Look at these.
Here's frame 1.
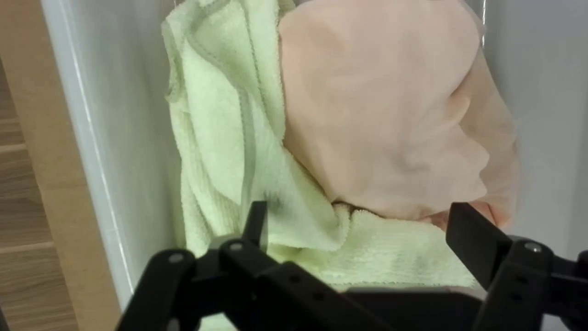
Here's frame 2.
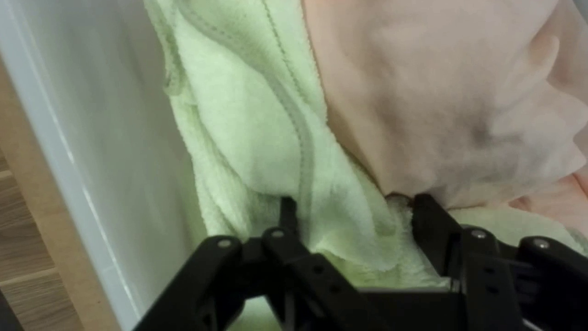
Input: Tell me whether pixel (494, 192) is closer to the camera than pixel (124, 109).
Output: No.
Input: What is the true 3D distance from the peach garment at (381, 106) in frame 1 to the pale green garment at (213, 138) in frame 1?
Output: ~3.7 in.
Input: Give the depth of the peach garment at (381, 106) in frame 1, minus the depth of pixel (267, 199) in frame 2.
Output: 1.5 in.
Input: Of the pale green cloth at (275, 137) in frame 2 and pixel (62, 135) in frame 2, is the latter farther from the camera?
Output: No.
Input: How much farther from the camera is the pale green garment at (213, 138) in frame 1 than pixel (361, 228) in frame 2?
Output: 1.2 in.
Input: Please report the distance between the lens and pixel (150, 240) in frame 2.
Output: ~5.3 in.
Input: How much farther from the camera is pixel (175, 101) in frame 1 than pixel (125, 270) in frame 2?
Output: 2.6 in.
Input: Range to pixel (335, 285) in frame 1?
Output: ~7.8 in.
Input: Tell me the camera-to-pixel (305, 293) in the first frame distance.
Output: ~3.4 in.
